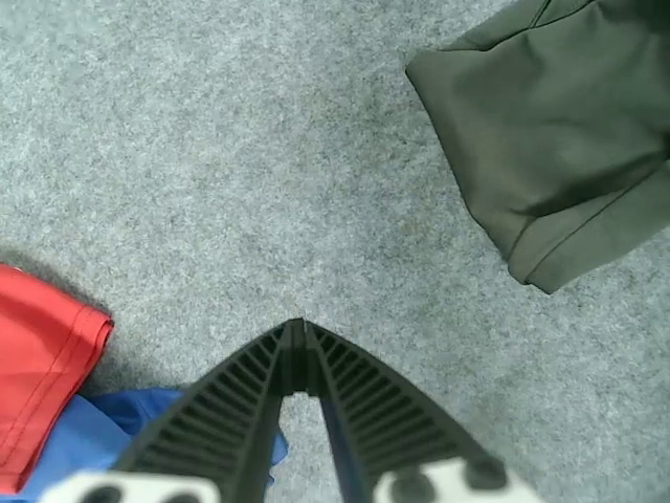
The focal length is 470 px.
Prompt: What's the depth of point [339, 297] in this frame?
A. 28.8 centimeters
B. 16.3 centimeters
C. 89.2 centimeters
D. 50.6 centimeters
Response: A.

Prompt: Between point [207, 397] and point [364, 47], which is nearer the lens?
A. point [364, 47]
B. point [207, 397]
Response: B.

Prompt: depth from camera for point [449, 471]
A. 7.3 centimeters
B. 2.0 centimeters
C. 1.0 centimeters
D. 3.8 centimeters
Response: A.

